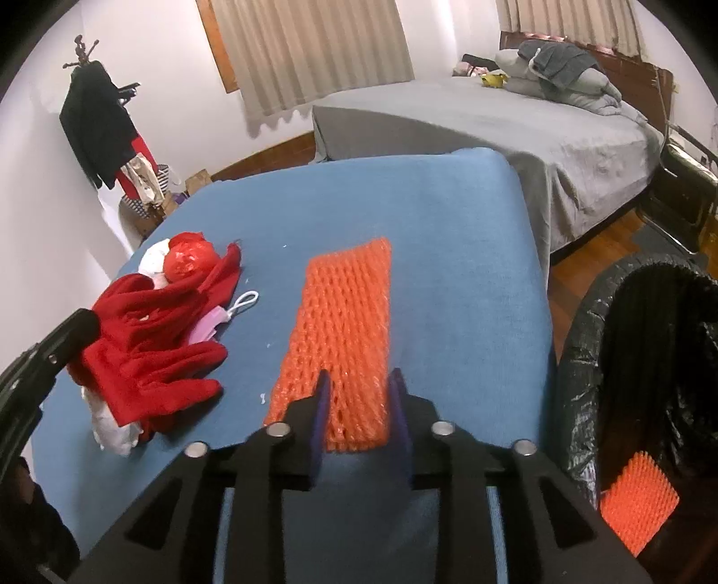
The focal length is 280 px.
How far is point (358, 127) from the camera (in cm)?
115.2
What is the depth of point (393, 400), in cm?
10.1
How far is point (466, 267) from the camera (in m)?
0.185
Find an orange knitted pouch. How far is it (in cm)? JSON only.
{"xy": [340, 333], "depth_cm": 14.5}
